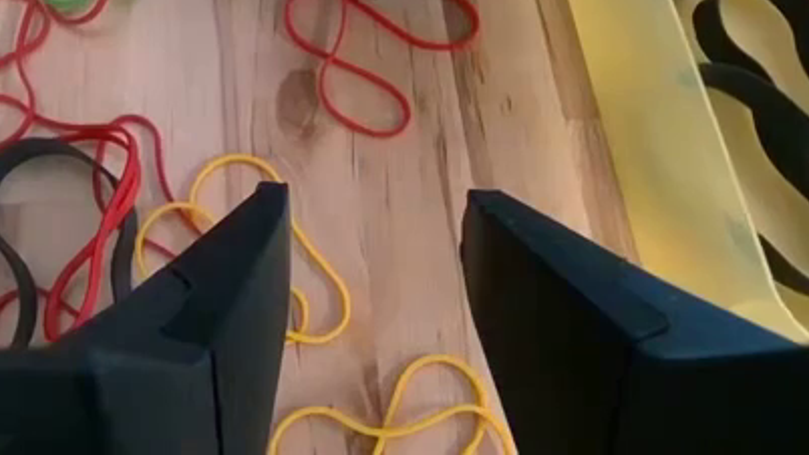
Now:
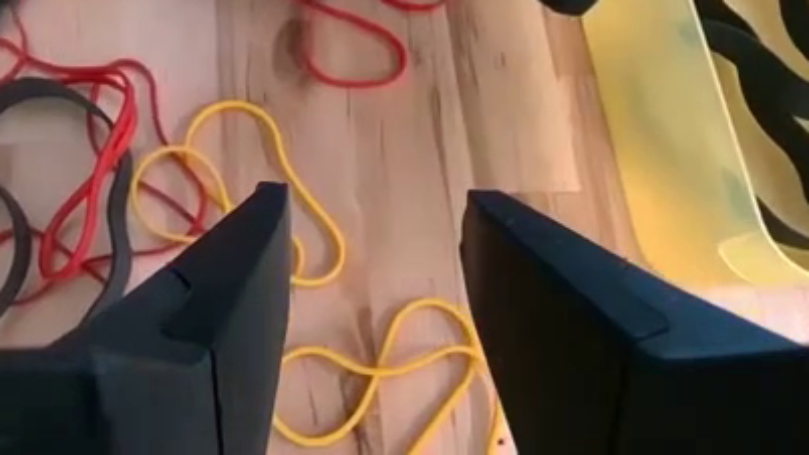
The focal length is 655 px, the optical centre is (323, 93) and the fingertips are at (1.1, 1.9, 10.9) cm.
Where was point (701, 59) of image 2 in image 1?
[699, 99]
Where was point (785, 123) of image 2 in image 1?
[805, 170]
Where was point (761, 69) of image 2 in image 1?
[777, 114]
